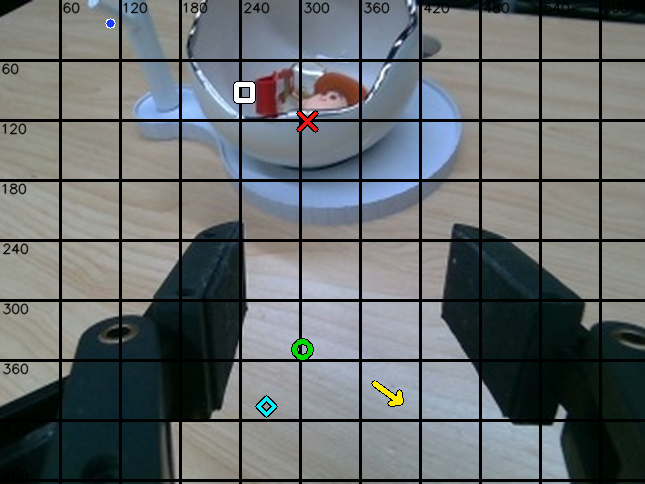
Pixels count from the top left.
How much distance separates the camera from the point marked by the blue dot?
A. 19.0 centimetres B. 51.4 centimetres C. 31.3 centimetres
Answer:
B
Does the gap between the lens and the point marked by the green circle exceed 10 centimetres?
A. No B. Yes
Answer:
B
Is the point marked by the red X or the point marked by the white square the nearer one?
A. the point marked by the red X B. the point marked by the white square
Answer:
A
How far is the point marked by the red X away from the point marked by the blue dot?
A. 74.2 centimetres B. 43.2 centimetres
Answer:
B
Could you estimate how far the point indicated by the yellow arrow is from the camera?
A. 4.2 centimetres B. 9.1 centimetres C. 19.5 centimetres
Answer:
C
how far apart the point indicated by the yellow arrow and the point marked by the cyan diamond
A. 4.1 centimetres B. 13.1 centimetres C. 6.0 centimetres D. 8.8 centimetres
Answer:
C
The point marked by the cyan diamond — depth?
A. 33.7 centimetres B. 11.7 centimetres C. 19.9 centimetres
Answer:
C
